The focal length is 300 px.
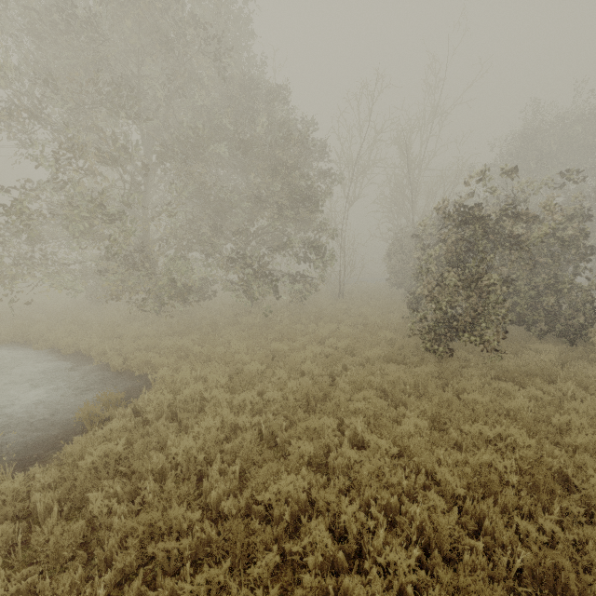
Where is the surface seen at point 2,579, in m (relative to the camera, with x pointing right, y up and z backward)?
(-3.23, -3.08, -3.26)

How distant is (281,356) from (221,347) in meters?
2.14

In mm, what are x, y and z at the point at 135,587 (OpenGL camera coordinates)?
(-1733, -3083, -3178)

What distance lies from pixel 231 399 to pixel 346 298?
14507mm

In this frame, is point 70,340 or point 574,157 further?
point 574,157

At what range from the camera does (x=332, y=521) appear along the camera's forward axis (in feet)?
13.3

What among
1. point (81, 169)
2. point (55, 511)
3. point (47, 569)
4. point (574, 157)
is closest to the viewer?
point (47, 569)

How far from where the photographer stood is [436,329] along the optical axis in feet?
29.5

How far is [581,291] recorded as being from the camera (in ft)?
35.3

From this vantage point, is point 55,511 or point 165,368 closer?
point 55,511

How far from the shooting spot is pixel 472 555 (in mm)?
3449

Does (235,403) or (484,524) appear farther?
(235,403)

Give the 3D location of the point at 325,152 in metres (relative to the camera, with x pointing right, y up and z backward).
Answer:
(1.44, 7.66, -15.67)

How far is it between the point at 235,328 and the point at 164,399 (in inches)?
245

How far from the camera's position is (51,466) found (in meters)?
5.21

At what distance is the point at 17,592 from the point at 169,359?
623cm

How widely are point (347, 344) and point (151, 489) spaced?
25.0 ft

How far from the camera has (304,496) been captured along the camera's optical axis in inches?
169

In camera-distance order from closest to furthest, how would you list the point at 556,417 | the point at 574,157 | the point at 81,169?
the point at 556,417, the point at 81,169, the point at 574,157

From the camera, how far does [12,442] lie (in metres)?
6.07

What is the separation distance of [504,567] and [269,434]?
390 centimetres

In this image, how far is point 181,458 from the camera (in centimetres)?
491
